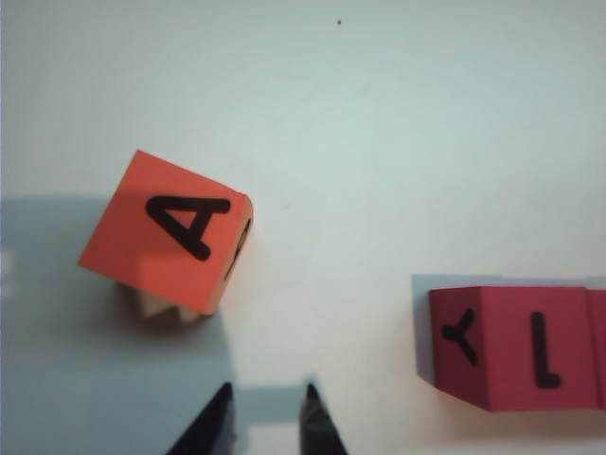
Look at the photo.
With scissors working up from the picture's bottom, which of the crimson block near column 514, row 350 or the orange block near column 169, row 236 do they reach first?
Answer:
the crimson block
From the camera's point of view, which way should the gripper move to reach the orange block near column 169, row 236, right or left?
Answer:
left
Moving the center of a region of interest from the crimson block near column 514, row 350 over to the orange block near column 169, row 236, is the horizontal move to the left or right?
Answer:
left
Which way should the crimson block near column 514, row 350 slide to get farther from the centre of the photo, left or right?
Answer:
right
